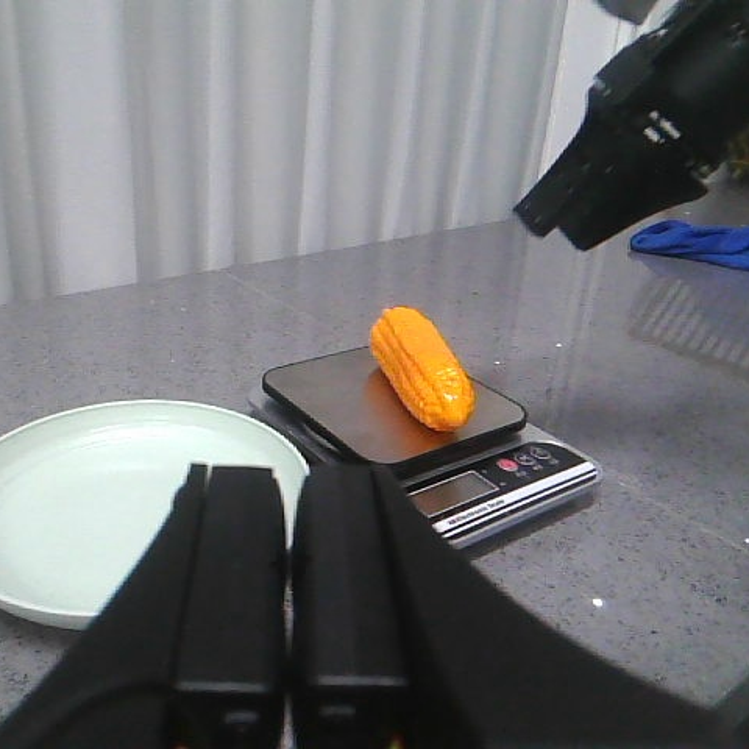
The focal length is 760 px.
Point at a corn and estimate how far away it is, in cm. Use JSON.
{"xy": [426, 375], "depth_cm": 46.1}
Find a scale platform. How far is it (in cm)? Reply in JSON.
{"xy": [486, 476], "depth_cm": 45.3}
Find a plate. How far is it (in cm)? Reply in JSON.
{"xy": [49, 515], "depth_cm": 43.3}
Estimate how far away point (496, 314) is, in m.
0.77
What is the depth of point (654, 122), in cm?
38.1
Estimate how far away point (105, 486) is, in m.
0.46
